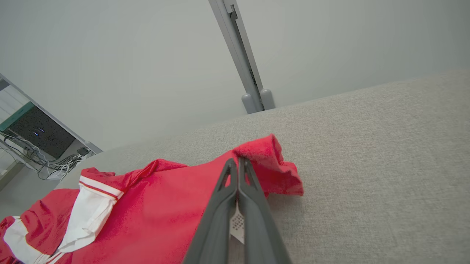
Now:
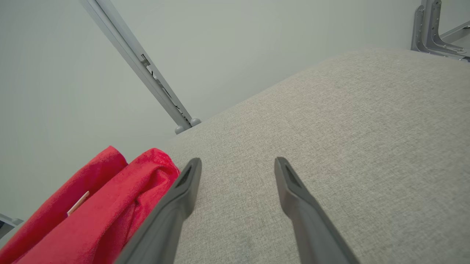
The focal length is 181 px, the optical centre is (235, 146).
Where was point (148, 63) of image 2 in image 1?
[236, 17]
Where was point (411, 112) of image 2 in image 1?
out of view
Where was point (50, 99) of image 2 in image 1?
[131, 39]
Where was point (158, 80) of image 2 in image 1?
[240, 37]
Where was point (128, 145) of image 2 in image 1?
[193, 100]
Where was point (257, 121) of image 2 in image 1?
[383, 138]
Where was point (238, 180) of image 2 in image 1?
[357, 221]
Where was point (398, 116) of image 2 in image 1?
out of view
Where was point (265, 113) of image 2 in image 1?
[394, 129]
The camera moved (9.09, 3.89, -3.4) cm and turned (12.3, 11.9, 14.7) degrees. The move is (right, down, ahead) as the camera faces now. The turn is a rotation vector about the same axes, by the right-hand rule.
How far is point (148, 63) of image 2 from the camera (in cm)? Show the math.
Match in image 1: (236, 17)
Lens distortion: small
With the camera's turn undone = (236, 17) rotated by (-12.3, -11.9, -14.7) degrees = (174, 73)
Disparity in x = 174 − 148 = 26 px
Pixels from centre = 174 − 235 = -61 px
Depth = (focal length × move right − pixels from centre × move ahead) ÷ disparity = (181 × 9.09 − (-61) × (-3.4)) ÷ 26 = (1645.29 − 207.4) ÷ 26 = 1437.89 ÷ 26 = 55.3 cm
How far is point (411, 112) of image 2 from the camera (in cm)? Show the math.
Match in image 1: out of view, so can't triangulate
Estimated depth ≈ 17.8 cm
